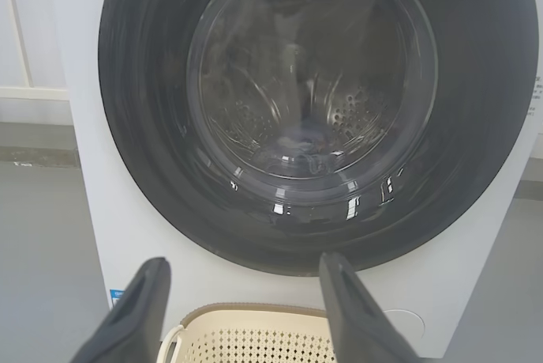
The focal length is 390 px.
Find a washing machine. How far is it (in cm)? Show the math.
Position in the image: (313, 62)
Edges: (77, 139), (534, 139)
Size in the image = 534 - 77 = 457 px
Real size: about 54.1 cm
Depth = focal length * real size / size in the image = 390 * 54.1 / 457 = 46.2 cm
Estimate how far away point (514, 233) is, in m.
1.020
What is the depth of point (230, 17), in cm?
42.5
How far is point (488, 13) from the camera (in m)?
0.362
